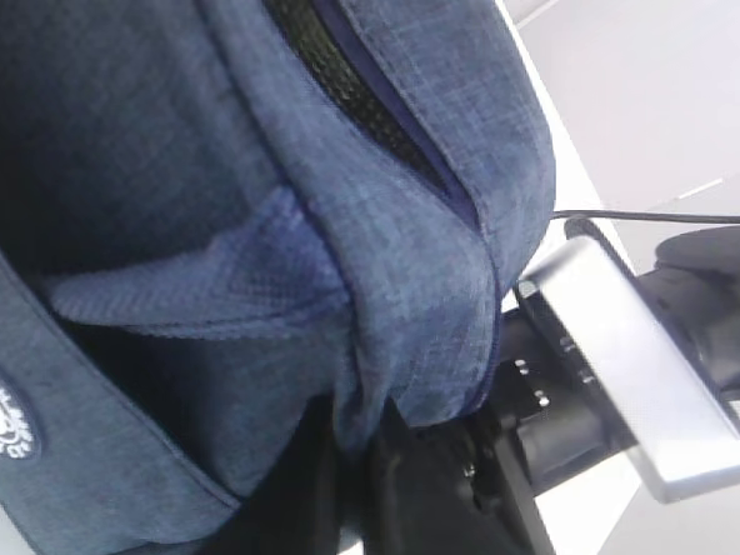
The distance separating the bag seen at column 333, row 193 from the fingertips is 5.3 centimetres.
